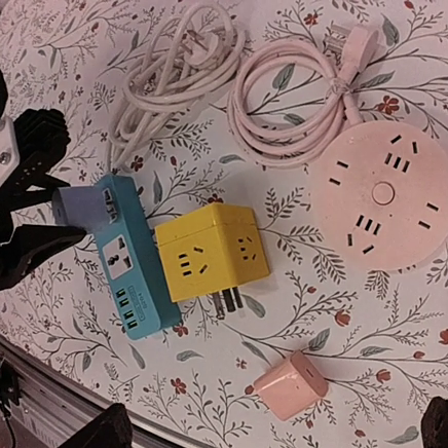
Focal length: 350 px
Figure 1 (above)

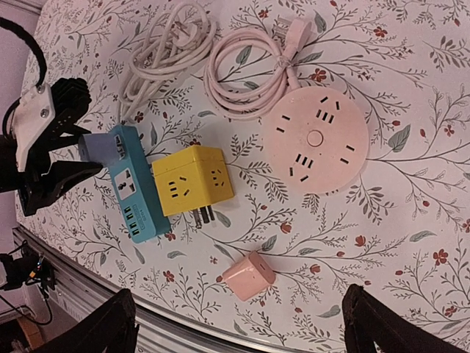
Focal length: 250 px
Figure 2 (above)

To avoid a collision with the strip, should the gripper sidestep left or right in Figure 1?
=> right
